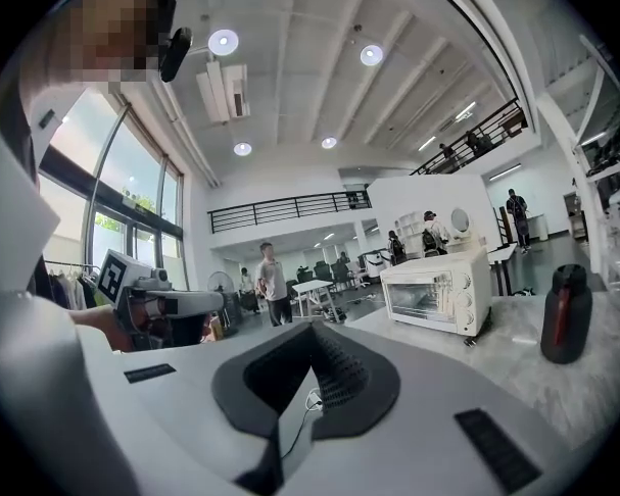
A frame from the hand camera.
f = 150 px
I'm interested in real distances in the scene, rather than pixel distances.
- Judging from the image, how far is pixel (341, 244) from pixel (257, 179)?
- Around 4051 mm.
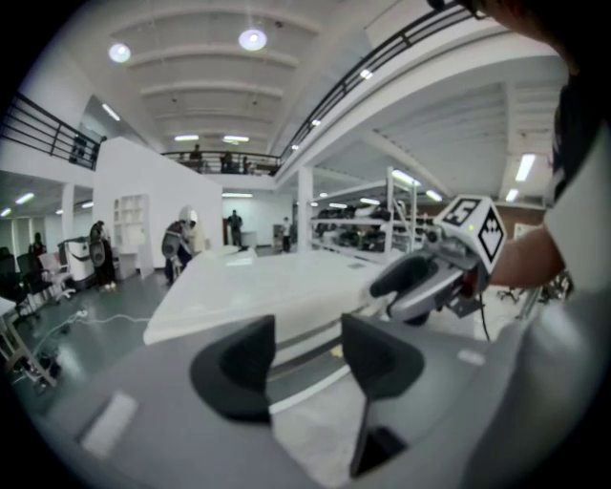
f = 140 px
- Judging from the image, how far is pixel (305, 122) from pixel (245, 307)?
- Around 4114 mm.
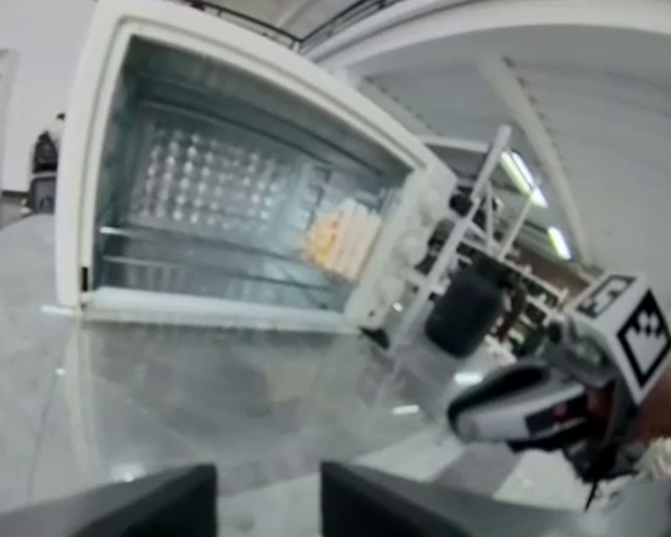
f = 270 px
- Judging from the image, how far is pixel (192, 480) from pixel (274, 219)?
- Around 481 mm.
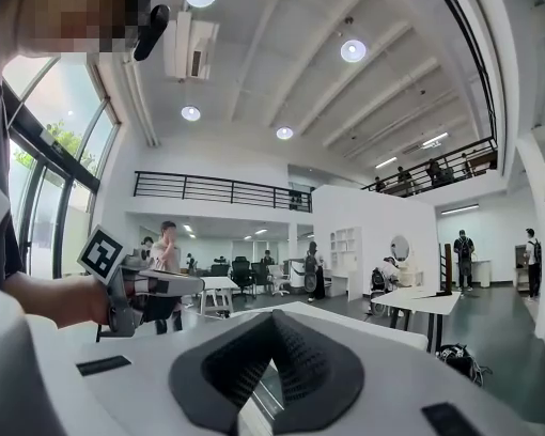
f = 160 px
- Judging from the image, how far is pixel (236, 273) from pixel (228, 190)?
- Around 2515 mm.
